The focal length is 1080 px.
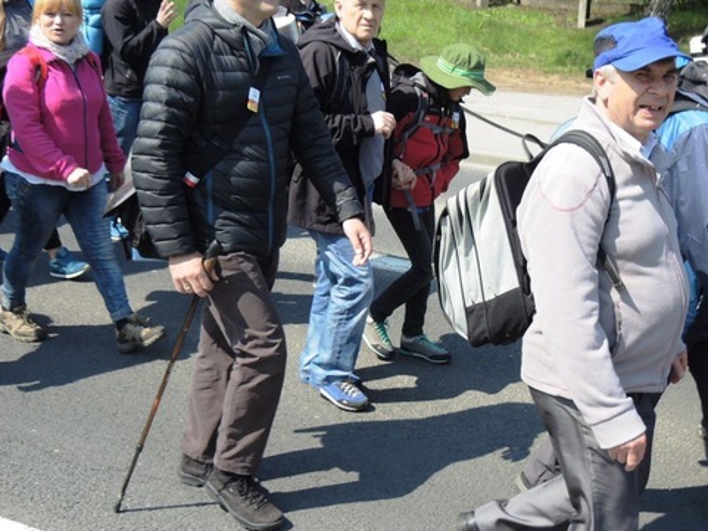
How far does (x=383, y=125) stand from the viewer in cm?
486

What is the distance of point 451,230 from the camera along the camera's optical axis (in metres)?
3.53

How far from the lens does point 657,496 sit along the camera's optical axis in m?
4.28

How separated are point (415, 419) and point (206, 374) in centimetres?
122

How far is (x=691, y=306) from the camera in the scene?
3.63m

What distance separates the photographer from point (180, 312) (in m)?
6.30

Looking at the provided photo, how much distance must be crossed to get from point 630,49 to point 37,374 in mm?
3517

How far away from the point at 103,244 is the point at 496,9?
22.4 metres

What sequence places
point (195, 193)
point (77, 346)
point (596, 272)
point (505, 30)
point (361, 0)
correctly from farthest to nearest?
point (505, 30) → point (77, 346) → point (361, 0) → point (195, 193) → point (596, 272)

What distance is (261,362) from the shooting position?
3821 mm

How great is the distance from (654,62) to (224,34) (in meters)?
1.51

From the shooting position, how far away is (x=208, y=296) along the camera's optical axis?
383cm

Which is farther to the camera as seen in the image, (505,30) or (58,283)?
(505,30)

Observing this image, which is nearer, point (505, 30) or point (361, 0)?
point (361, 0)

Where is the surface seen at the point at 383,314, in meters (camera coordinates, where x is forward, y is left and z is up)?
(5.66, -0.15, -0.25)

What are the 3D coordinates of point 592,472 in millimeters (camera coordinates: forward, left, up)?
(2982, -658, -573)

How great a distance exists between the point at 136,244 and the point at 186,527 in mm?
1035

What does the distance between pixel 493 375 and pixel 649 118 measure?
2.71 metres

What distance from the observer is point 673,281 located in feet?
9.74

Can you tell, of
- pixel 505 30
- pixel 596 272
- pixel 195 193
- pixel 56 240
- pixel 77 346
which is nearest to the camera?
pixel 596 272

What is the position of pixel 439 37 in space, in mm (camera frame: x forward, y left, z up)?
(22481, -1765, 4718)

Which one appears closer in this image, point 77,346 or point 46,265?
point 77,346

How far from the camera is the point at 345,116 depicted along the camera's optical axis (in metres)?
4.85
